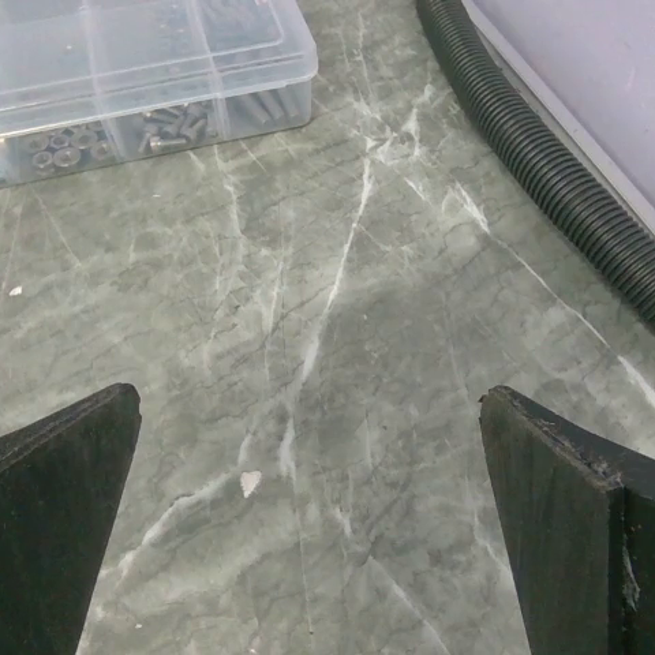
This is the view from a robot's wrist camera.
### How far in front of the tool tip does the ribbed black hose at (617, 232) sit along the tool axis, ignoring sideways offset? Answer in a sentence.
The ribbed black hose at (617, 232) lies ahead of the gripper tips, along the gripper axis, by 10.6 cm.

### How far do I need to slide sideways to line up with the ribbed black hose at (617, 232)? Answer in a sentence.
The side-to-side move that centers the gripper on the ribbed black hose at (617, 232) is 12.4 cm to the right.

